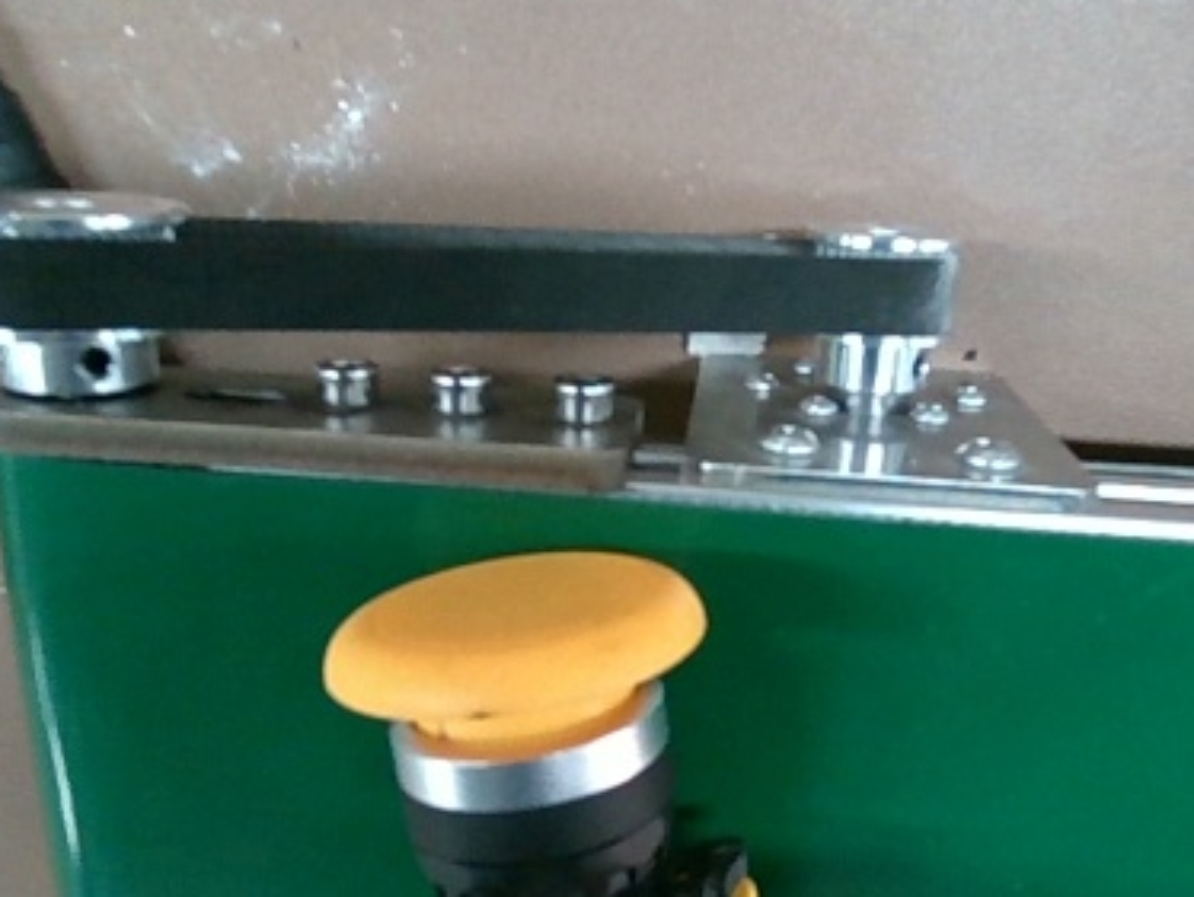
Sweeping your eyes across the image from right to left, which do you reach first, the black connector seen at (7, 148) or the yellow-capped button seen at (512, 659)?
the yellow-capped button
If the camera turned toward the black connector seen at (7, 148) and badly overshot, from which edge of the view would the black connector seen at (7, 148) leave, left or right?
right
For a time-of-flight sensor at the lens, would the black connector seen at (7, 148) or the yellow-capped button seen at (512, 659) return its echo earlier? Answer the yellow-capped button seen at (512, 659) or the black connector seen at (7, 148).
the yellow-capped button
